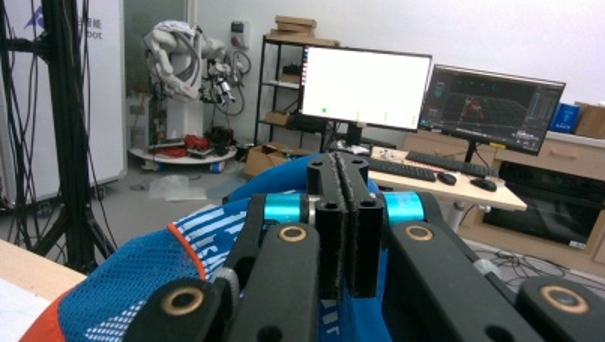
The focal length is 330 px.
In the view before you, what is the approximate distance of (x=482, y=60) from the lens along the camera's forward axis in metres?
2.364

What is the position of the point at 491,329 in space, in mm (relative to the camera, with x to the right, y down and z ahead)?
(28, 23, 48)

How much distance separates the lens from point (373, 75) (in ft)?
5.027

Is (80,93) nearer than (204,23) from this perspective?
Yes

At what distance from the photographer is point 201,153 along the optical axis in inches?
110.36

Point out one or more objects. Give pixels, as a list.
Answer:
- cap (132, 288)

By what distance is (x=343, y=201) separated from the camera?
0.090 metres

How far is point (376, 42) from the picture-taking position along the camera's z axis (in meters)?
2.600

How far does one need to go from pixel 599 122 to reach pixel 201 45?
2.829m

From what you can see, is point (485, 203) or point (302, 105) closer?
point (485, 203)

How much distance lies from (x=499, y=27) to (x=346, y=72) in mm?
1488

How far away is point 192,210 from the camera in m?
2.202

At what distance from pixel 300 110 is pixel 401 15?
1.432m

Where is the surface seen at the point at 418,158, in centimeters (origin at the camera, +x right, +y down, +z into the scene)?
(58.4, -6.5, 165.4)

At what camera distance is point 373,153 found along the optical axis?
1.650m

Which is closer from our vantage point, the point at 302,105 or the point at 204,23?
the point at 302,105

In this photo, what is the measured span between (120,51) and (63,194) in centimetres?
116.9

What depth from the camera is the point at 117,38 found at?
2.047 m
